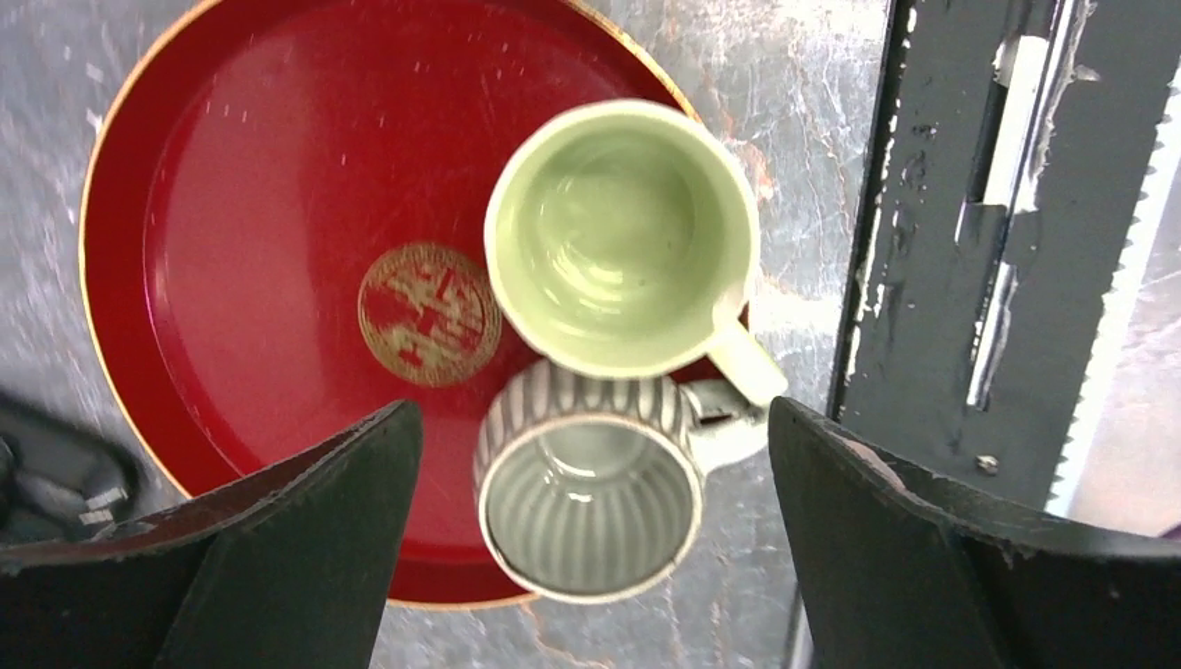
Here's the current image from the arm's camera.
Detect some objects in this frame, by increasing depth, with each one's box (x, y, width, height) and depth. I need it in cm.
- light green mug: [485, 99, 302, 307]; 27.2 cm
- red round tray: [81, 0, 611, 606]; 27.8 cm
- black plastic object: [830, 0, 351, 506]; 28.7 cm
- gray striped mug: [474, 360, 293, 243]; 29.9 cm
- black plastic object: [0, 396, 138, 149]; 30.1 cm

